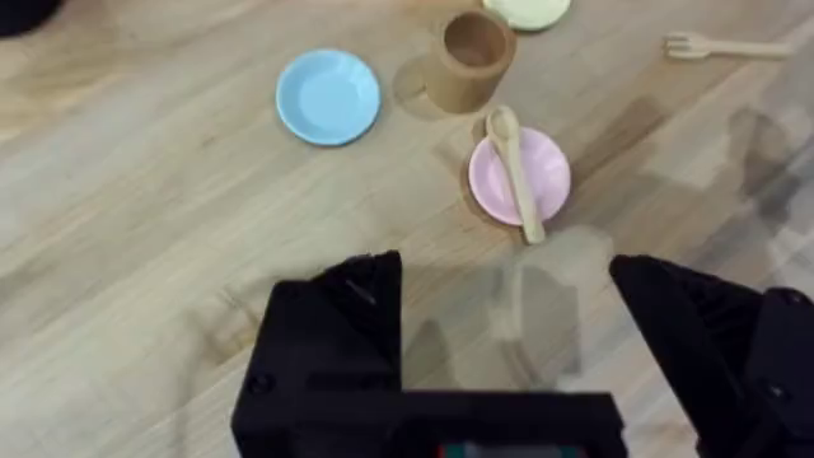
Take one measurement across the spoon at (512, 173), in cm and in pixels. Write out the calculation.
True span ~ 10.8 cm
Endpoints: (497, 107), (529, 243)
Span in pixels = sqrt((529 - 497)**2 + (243 - 107)**2) = 140 px
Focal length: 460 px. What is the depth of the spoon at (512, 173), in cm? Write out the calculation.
Depth = focal length * true span / span in pixels = 460 * 10.8 / 140 = 35.5 cm
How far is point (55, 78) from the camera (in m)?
0.353
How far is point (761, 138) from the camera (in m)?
0.389
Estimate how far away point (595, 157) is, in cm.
37.4
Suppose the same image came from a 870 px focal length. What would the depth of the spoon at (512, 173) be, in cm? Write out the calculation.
Depth = focal length * true span / span in pixels = 870 * 10.8 / 140 = 67.1 cm
